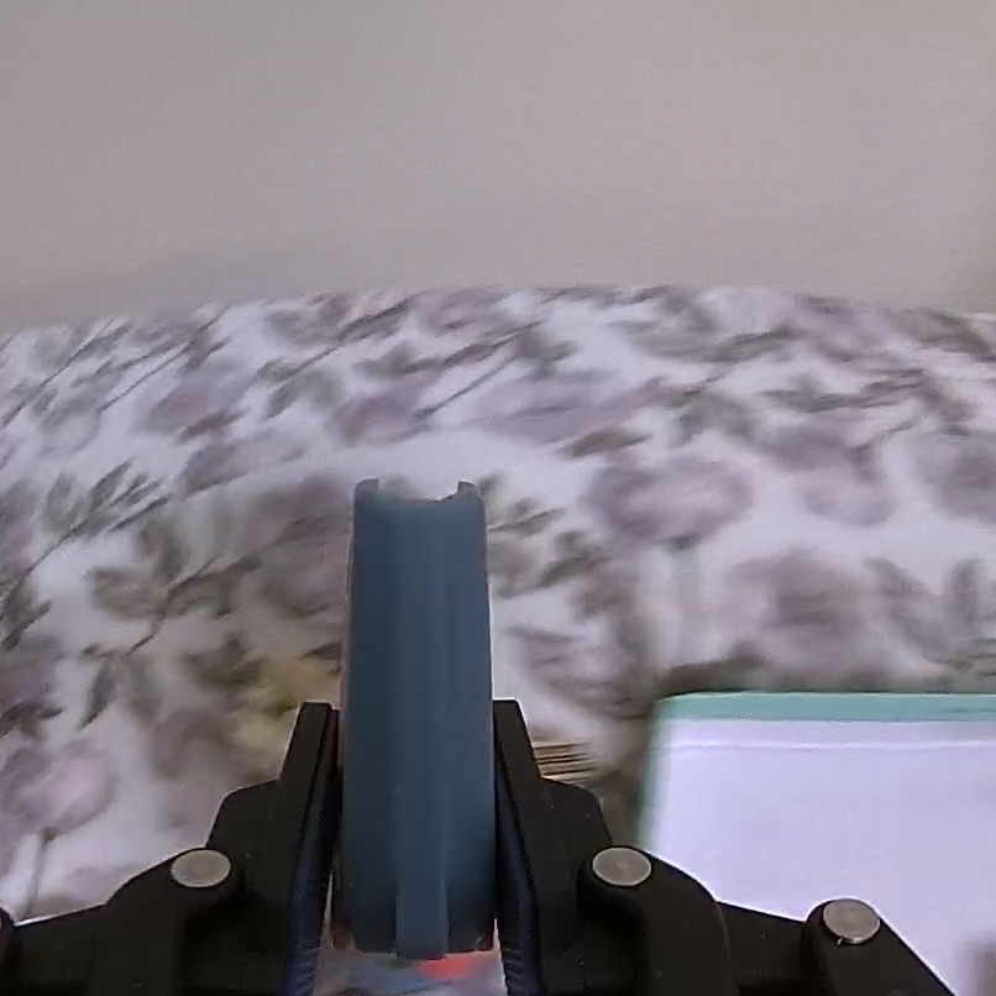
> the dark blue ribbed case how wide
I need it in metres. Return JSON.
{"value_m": 0.019}
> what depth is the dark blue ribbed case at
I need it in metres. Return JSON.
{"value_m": 0.088}
